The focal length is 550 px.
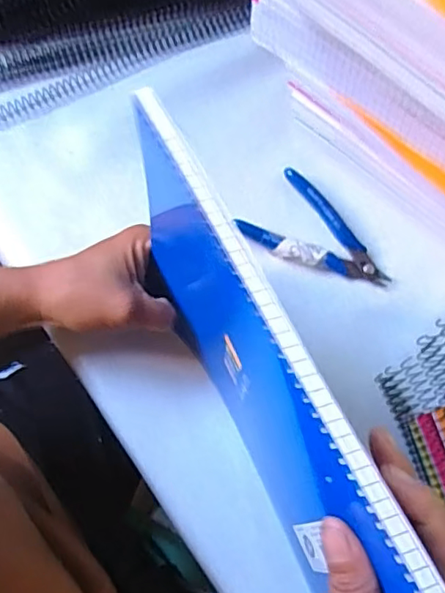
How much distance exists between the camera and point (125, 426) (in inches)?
15.34

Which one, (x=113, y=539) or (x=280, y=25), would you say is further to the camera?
(x=113, y=539)

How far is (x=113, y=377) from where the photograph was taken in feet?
1.310

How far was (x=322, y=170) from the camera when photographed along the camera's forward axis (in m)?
0.473

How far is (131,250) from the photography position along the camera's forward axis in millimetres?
358

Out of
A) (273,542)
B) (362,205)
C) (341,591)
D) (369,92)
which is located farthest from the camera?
(362,205)

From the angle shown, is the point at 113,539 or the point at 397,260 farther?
the point at 113,539

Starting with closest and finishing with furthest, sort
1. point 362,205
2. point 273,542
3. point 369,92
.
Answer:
point 273,542 → point 369,92 → point 362,205

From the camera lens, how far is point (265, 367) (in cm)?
37.4

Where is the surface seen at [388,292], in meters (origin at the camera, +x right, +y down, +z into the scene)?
(0.129, -0.001, 0.429)

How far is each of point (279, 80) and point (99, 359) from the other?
277 millimetres

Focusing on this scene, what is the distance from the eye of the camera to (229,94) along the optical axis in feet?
1.641

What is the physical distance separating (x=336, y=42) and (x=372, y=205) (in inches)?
4.89

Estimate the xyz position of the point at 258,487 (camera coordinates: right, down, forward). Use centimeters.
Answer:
(2.5, 13.3, 36.6)

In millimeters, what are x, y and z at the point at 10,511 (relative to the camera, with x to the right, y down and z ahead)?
(-134, 137, 337)

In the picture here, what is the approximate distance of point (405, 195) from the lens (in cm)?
44.3

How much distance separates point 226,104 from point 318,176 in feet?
0.335

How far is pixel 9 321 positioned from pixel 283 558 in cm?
23.8

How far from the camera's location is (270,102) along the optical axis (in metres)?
0.489

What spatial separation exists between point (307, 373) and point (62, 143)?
354 mm

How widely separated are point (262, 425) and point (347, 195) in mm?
209

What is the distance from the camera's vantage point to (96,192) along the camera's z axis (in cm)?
46.0
